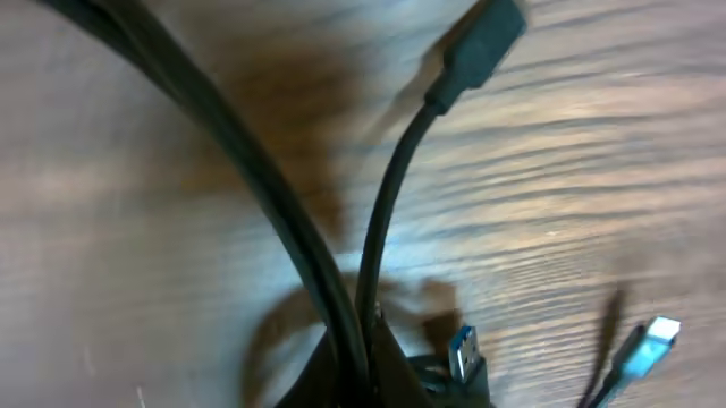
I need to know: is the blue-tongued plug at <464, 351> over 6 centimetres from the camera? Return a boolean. true
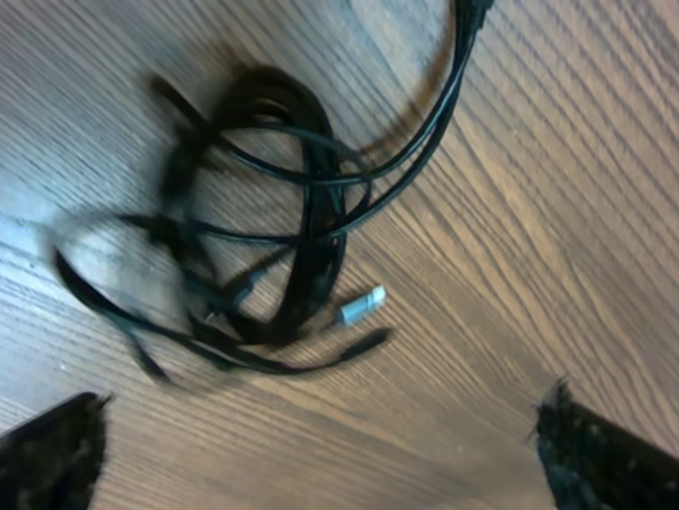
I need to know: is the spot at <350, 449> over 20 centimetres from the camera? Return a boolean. true
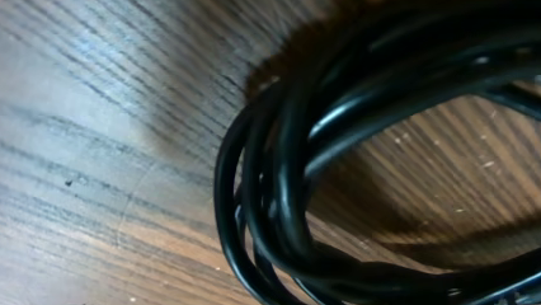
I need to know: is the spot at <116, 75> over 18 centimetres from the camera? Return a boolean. false
